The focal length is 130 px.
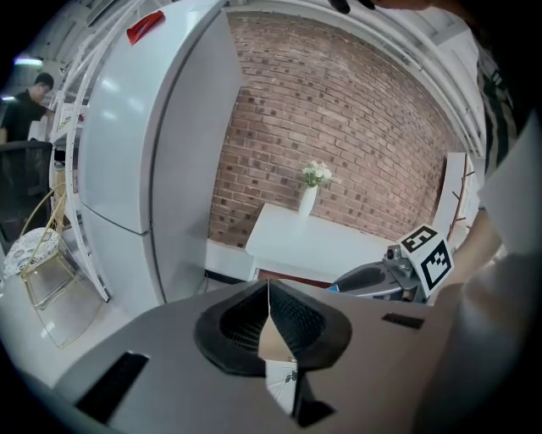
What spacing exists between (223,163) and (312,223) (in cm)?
68.5

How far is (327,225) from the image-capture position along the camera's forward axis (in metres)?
0.748

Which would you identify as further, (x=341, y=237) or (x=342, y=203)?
(x=342, y=203)

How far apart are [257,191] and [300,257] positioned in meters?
0.609

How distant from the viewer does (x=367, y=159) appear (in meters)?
0.754

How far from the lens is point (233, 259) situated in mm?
983

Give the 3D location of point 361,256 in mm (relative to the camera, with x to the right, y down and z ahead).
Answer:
(380, 158, 450)

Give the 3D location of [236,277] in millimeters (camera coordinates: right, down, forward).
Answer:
(-277, 514, 1030)

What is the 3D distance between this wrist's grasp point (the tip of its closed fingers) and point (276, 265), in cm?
26.2

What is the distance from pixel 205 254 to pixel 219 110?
0.963 m

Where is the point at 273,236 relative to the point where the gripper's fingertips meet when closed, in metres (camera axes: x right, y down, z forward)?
(0.006, 0.005, 0.298)

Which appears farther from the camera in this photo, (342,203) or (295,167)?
(342,203)

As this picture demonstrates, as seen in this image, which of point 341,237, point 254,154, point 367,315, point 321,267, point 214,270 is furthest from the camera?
point 214,270

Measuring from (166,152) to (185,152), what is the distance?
0.340ft

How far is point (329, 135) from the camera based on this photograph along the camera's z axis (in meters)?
0.721

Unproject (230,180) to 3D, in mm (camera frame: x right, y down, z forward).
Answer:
(-257, -257, 828)

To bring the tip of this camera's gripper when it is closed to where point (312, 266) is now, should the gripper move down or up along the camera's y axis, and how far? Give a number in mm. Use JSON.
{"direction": "down", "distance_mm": 71}

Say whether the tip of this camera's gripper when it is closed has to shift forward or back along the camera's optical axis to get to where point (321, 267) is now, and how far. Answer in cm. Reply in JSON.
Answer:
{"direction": "forward", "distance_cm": 20.3}

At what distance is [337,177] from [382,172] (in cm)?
41.6

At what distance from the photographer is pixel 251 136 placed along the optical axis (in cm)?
74.1

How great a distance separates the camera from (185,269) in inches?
24.87

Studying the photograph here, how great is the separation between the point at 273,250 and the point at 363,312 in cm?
28.4

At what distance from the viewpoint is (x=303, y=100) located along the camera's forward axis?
0.656 metres

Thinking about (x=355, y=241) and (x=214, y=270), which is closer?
(x=355, y=241)

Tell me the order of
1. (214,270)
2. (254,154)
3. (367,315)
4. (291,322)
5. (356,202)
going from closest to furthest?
(367,315) → (291,322) → (254,154) → (356,202) → (214,270)

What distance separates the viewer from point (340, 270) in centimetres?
32.0

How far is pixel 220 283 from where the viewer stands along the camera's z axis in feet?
3.328
